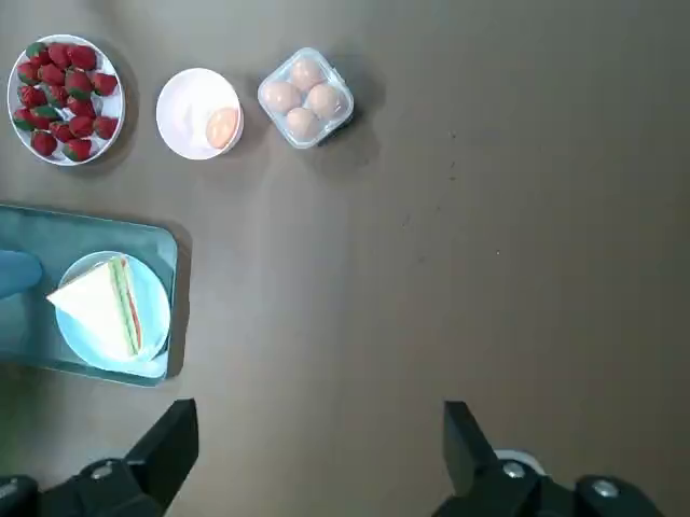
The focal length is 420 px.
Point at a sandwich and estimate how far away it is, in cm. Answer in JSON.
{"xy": [99, 298], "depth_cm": 57.6}
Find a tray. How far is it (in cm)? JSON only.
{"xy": [58, 237], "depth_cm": 63.9}
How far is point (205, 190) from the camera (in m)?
0.608
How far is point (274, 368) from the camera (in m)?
0.627
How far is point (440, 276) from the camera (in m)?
0.582
